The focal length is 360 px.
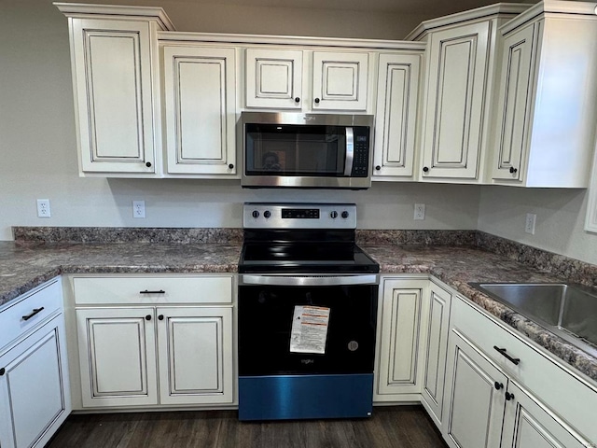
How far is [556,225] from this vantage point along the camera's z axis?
5.91 ft

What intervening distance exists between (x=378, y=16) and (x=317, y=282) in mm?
1725

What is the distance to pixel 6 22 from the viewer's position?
83.0 inches

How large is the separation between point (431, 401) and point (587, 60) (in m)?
1.76

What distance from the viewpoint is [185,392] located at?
1.92 metres

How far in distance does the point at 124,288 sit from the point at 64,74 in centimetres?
139

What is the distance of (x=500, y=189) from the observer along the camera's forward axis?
7.39 ft

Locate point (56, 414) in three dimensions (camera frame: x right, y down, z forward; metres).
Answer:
(-1.17, 0.93, 1.75)

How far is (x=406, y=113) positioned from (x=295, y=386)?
5.34ft

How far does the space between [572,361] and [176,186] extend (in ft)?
6.97

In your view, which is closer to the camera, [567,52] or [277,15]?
[567,52]

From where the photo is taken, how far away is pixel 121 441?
181 centimetres

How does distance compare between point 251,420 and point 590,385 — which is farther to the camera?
point 251,420

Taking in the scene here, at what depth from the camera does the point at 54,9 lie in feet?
6.97

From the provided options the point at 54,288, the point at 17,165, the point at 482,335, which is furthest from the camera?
the point at 17,165

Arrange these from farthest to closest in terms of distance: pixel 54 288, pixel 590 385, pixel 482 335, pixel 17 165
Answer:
pixel 17 165, pixel 54 288, pixel 482 335, pixel 590 385

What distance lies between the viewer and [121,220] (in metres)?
2.31

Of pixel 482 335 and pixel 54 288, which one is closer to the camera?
pixel 482 335

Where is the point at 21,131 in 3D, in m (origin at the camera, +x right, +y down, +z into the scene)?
(-1.68, -0.56, 2.19)

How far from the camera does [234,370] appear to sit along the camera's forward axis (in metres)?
1.92

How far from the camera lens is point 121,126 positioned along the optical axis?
193cm

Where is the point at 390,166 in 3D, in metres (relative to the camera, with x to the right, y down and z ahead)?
(0.54, -0.34, 2.11)

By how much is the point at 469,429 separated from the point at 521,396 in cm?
42
